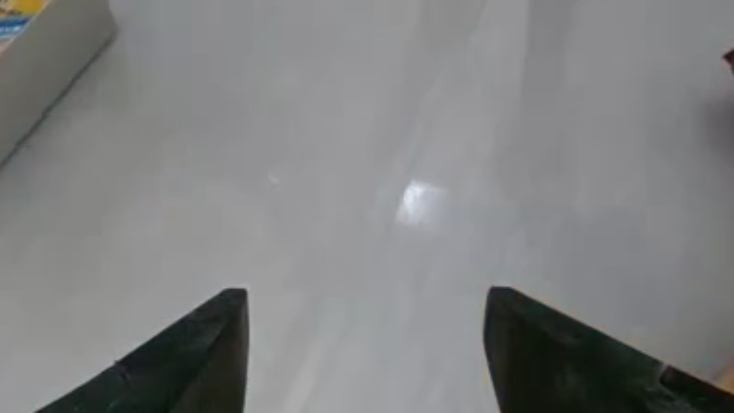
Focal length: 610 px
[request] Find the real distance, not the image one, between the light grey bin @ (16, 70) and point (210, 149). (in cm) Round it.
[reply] 11 centimeters
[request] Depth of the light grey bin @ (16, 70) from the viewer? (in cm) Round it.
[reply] 31 centimeters
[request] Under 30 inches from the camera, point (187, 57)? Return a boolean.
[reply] true
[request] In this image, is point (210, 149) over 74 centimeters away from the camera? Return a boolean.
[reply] false
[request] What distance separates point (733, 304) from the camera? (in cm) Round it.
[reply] 29 centimeters
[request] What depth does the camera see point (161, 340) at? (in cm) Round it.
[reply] 8 centimeters
